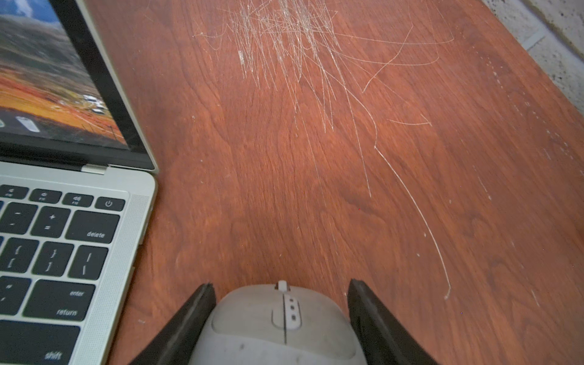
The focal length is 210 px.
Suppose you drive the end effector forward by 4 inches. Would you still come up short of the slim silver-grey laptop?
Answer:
no
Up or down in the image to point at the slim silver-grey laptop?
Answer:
up
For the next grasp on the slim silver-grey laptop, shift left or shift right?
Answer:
left
